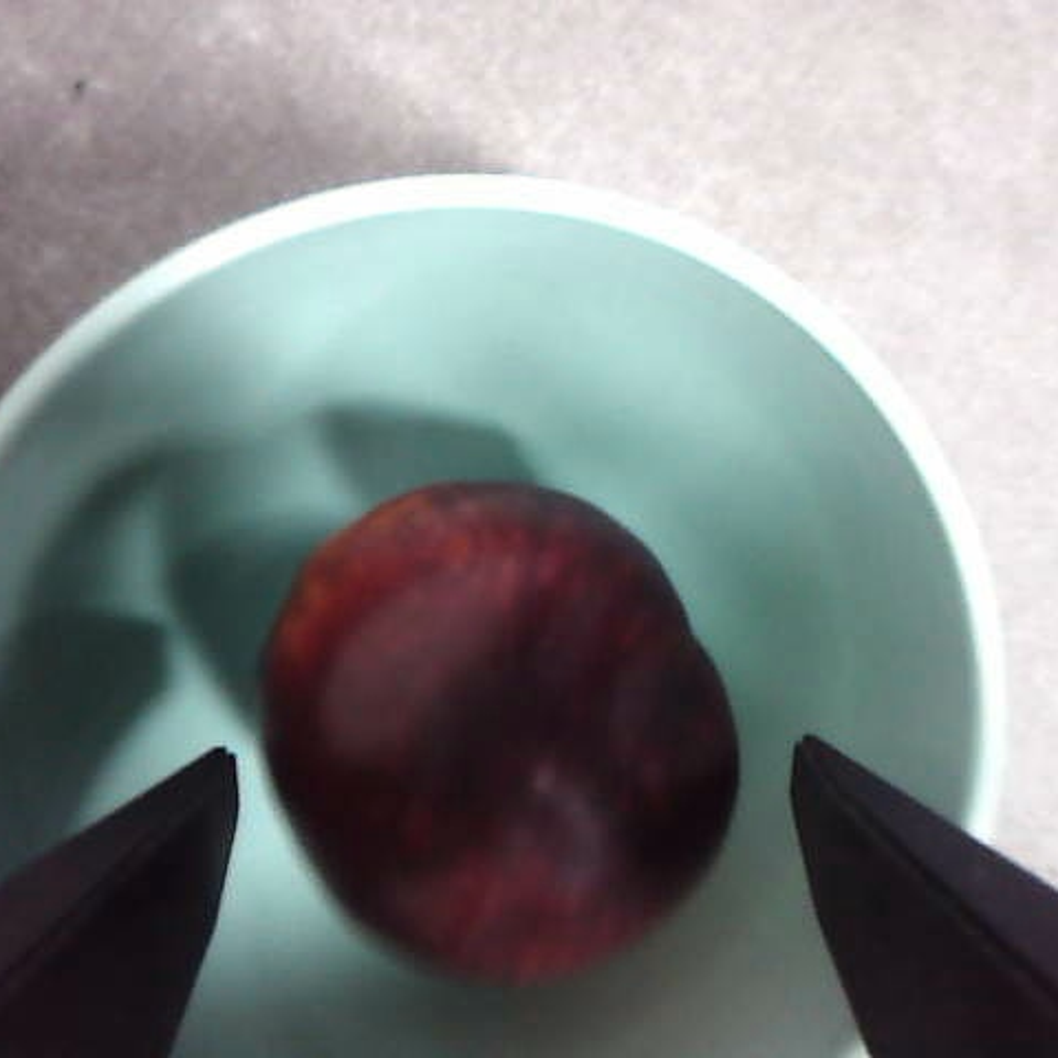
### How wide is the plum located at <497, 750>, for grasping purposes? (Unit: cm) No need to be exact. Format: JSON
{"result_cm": 5}

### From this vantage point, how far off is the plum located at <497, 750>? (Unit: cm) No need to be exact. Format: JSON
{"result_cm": 10}

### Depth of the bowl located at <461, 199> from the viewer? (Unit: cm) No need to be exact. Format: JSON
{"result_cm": 11}

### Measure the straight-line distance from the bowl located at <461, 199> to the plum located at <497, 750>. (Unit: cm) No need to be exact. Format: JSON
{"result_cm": 6}

